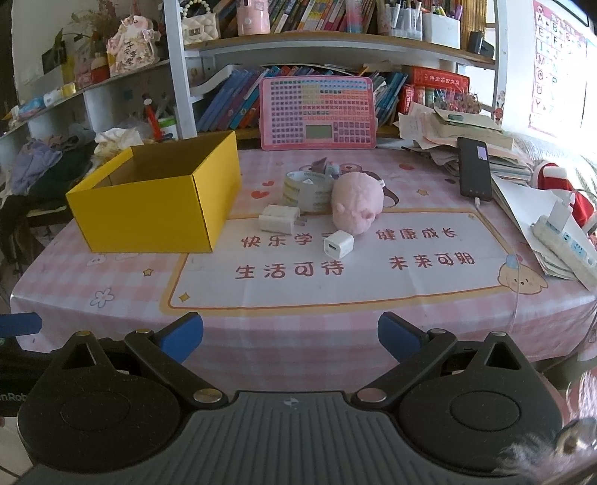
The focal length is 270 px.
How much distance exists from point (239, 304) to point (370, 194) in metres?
0.225

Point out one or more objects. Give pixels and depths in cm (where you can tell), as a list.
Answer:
- pink plush pig [356, 205]: 35.8 cm
- small white USB charger cube [338, 243]: 34.6 cm
- pink toy keyboard tablet [317, 114]: 69.3 cm
- white plug adapter [279, 218]: 39.8 cm
- black phone [474, 170]: 47.5 cm
- white power strip [567, 250]

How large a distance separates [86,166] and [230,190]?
0.512 meters

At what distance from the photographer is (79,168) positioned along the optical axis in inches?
23.58

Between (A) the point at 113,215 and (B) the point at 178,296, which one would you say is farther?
(A) the point at 113,215

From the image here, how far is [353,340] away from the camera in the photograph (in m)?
0.276

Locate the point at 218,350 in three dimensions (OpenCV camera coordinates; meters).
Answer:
(-0.079, 0.116, 0.296)

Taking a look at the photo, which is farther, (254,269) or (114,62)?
(114,62)

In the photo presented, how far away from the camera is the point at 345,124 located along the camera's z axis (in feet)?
2.281

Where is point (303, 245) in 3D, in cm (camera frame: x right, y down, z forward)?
(2.1, -0.4, 38.7)

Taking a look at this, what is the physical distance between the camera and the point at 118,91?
862 millimetres

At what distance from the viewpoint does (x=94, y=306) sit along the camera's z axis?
0.999 ft

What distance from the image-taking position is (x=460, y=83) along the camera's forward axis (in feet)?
2.161

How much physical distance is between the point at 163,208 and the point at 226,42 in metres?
0.547

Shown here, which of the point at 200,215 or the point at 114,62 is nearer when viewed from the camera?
the point at 200,215

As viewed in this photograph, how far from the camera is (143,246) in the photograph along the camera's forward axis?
38.3 cm

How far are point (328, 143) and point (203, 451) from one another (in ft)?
2.476

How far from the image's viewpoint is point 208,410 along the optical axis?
0.052m
